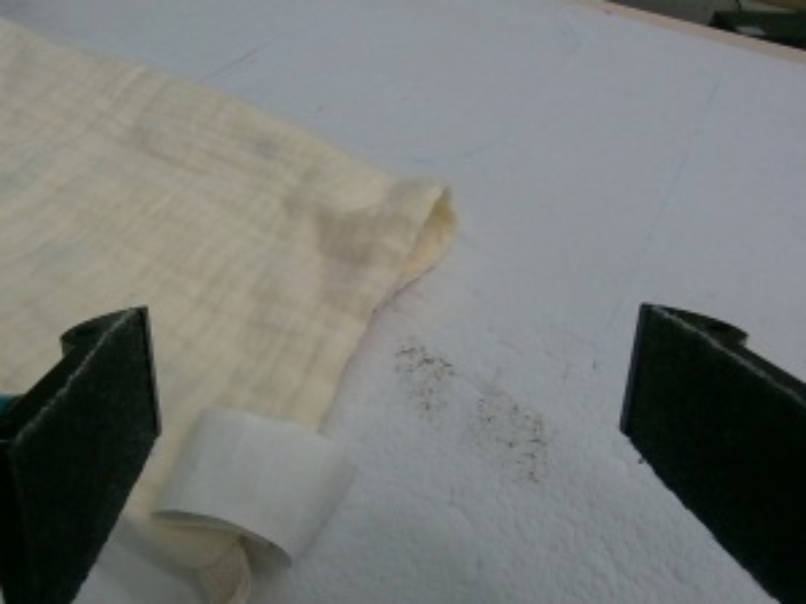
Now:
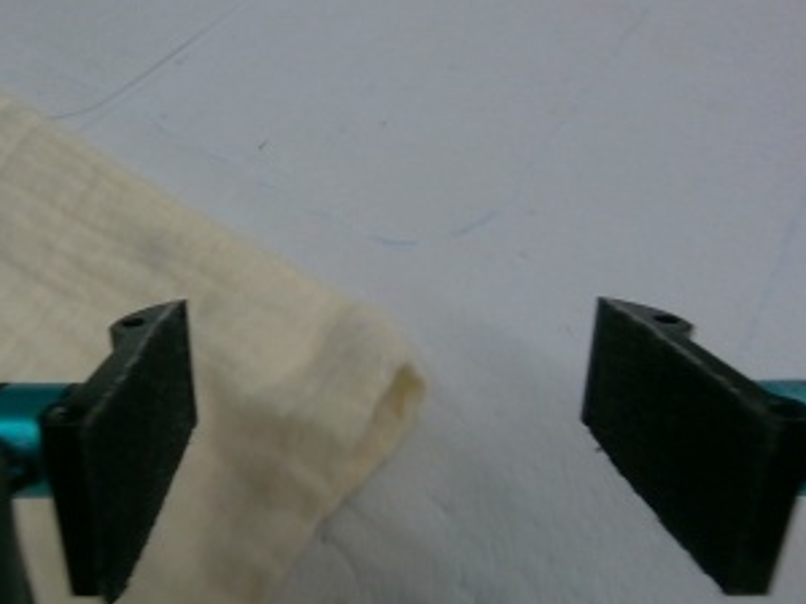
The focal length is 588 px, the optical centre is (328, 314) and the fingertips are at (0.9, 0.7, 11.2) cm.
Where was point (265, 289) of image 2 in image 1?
[349, 161]
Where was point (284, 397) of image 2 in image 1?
[371, 210]
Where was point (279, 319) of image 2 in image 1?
[359, 180]
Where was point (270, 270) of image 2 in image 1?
[350, 152]
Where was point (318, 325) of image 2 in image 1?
[383, 187]
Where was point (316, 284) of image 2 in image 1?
[378, 169]
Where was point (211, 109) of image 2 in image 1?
[280, 86]
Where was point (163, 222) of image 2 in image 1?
[272, 129]
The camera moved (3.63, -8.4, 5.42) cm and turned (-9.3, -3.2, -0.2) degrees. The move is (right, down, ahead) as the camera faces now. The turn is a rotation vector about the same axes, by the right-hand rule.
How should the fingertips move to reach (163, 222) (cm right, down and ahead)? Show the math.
Match in image 1: (272, 129)
Lens distortion: small
Corrected for the turn = (272, 129) rotated by (9.3, 3.2, 0.2) degrees = (303, 18)
Parallax in y = 18 − 222 = -204 px
Pixels from centre = 18 − 314 = -296 px
Depth = (focal length × move down − pixels from centre × move ahead) ÷ parallax = (588 × (-8.4) − (-296) × 5.42) ÷ (-204) = (-4939.2 − (-1604.32)) ÷ (-204) = -3334.88 ÷ (-204) = 16.3 cm
Right of the camera = (x − centre x) × depth ÷ focal length = (163 − 328) × 16.3 ÷ 588 = -4.6 cm
Down from the camera = (y − centre y) × depth ÷ focal length = (222 − 314) × 16.3 ÷ 588 = -2.6 cm
Offset = (right, down, depth) − fingertips = (-4.6, -2.6, 16.3) − (0.9, 0.7, 11.2) = (-5.5, -3.3, 5.1) cm
Would the fingertips close on that exact spot? no
